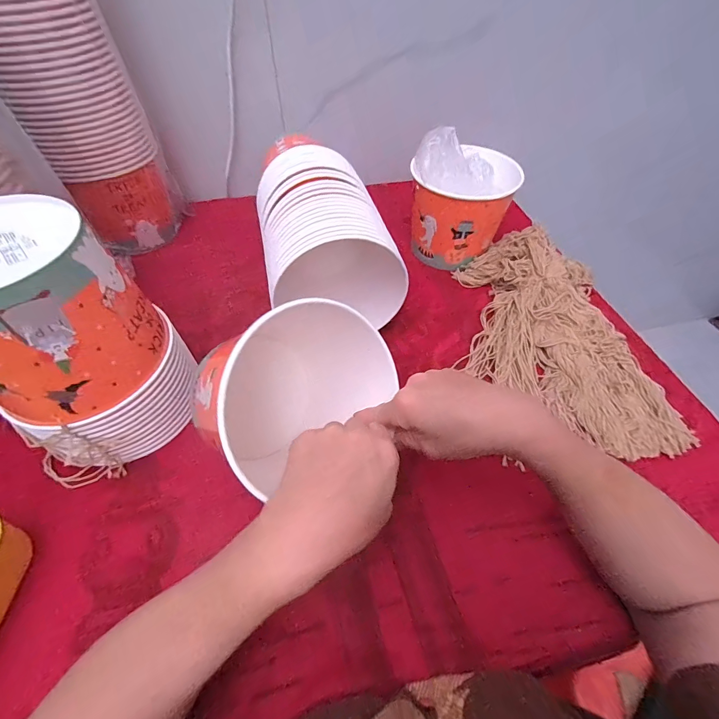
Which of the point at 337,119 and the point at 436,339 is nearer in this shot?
the point at 436,339

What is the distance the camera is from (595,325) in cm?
48.1

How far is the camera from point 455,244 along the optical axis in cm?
54.9

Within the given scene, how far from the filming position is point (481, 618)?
310 millimetres

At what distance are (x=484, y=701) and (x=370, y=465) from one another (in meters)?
0.211

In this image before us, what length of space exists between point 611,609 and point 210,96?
869 mm

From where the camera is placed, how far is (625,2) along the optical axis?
1.796ft

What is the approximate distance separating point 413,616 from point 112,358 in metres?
0.344

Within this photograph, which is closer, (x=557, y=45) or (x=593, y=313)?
(x=593, y=313)

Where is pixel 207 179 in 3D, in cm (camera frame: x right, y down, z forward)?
(-30.2, -35.7, 70.1)

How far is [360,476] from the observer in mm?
236

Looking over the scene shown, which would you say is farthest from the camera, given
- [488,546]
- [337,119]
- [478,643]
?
[337,119]

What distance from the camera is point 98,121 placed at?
1.523ft

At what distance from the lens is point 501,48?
733 mm

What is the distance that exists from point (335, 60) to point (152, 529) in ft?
2.586

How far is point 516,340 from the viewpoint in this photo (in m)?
0.479

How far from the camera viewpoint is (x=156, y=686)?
0.196 meters

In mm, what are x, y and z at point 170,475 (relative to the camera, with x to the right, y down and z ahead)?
(-195, 120, 366)

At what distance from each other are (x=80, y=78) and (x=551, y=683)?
31.21 inches

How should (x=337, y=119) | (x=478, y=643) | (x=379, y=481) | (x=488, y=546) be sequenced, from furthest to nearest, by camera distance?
(x=337, y=119) → (x=488, y=546) → (x=478, y=643) → (x=379, y=481)

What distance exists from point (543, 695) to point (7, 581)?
1.494 feet

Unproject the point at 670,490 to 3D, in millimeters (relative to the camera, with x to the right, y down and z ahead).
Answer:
(328, 139, 374)

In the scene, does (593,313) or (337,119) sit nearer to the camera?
(593,313)
